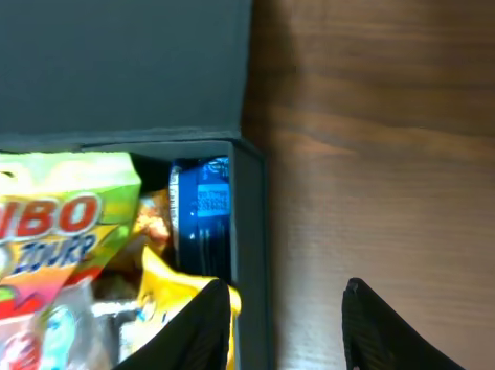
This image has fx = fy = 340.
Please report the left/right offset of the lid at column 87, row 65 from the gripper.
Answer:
Estimate: 10.0 centimetres to the left.
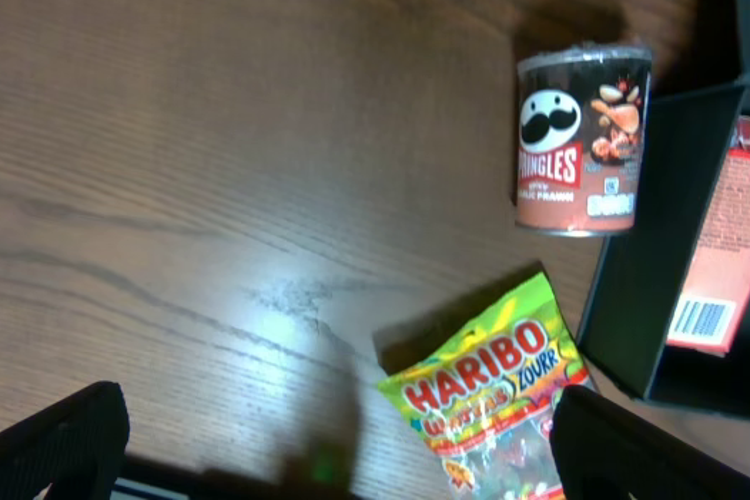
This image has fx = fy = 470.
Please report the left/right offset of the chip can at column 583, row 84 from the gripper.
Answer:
Estimate: 13.4 centimetres to the right.
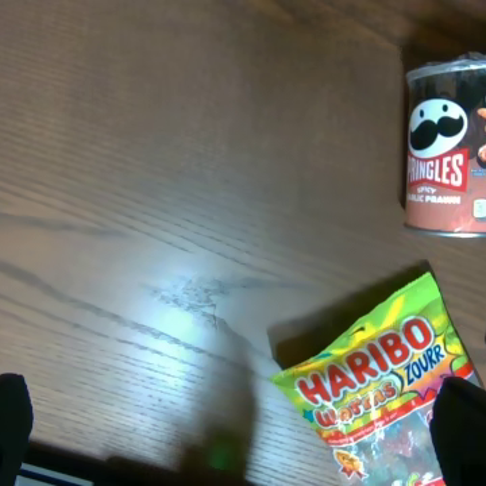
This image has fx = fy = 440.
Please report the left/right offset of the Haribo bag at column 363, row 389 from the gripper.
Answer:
Estimate: 10.2 centimetres to the right.
